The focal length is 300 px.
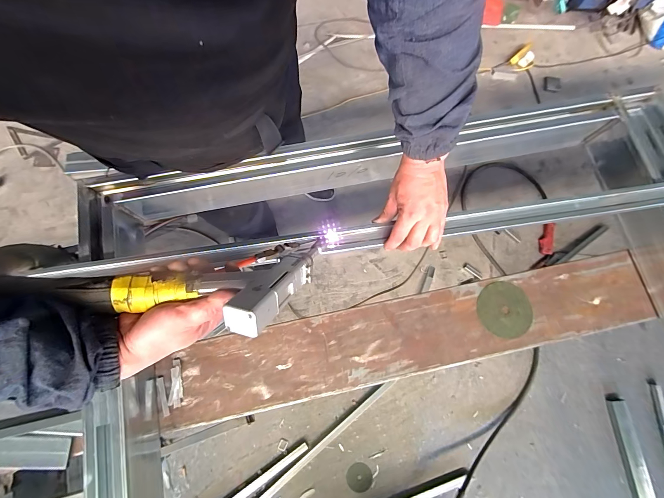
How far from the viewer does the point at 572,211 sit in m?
0.545

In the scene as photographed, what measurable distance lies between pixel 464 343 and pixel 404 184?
347 millimetres

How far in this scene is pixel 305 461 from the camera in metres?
1.093

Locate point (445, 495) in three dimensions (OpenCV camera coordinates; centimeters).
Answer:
(40.0, 86.9, 106.6)

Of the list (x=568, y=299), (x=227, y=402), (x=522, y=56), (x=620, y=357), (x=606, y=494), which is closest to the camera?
(x=227, y=402)

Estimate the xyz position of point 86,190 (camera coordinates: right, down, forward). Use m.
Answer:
(-0.435, -0.103, 0.535)

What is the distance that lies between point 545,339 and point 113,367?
71.2 cm

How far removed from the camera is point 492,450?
3.775 feet

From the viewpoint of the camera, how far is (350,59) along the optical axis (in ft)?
5.067

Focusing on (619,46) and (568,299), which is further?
(619,46)

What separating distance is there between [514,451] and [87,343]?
142.7cm

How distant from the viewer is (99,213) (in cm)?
53.7

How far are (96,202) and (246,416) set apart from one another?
47.4cm

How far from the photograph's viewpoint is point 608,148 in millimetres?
649

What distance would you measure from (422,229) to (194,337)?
346 millimetres

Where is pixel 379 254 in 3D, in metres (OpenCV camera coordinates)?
(0.204, 0.026, 1.314)

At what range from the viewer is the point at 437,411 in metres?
1.167

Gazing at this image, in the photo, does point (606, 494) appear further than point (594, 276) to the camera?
Yes

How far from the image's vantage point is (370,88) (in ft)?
4.825

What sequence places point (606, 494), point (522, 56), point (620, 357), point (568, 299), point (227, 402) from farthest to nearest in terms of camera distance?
point (522, 56), point (620, 357), point (606, 494), point (568, 299), point (227, 402)

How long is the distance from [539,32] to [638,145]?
4.816 feet

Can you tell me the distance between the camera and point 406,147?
43.2cm

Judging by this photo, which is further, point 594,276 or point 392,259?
point 392,259
